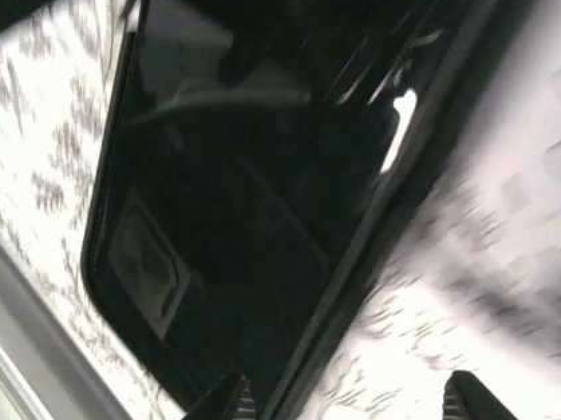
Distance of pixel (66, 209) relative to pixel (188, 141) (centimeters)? 7 cm
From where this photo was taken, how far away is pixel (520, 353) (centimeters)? 11 cm
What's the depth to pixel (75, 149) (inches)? 7 in
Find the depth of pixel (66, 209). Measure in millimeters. 189 mm
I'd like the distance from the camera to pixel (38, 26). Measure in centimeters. 17 cm
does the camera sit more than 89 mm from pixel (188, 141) Yes
